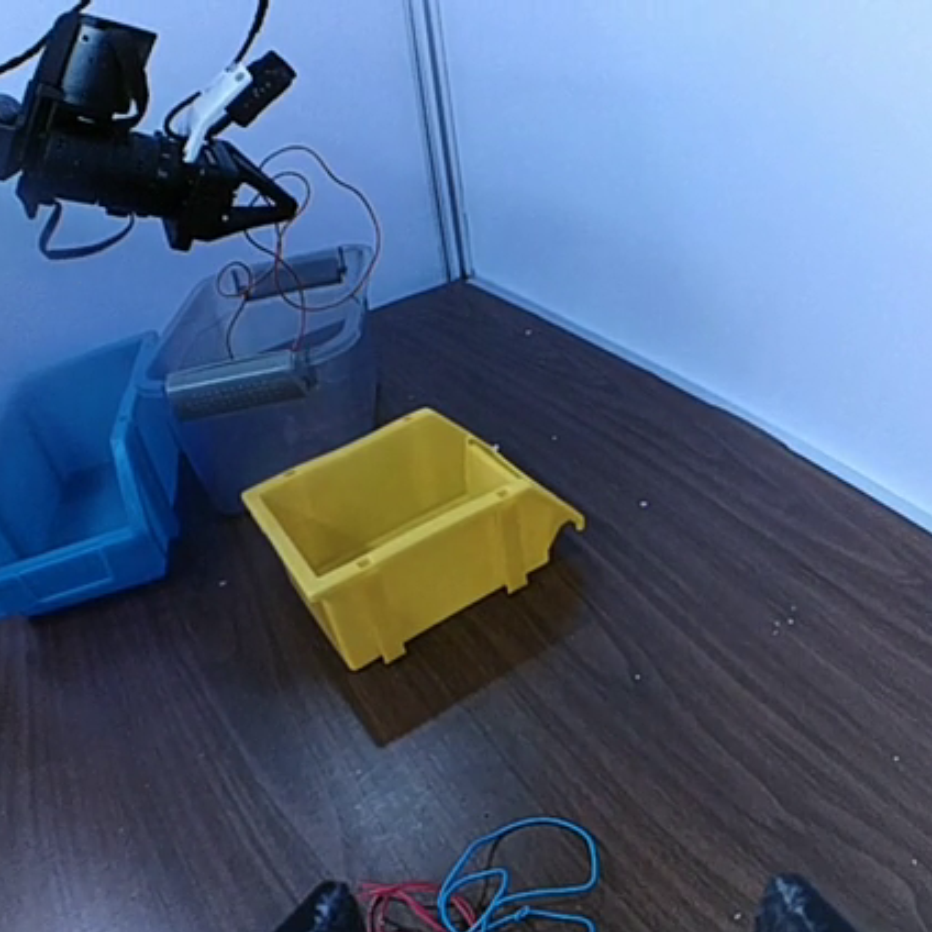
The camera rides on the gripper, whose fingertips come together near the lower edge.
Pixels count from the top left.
the small yellow bin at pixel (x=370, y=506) left-right relation to gripper = left
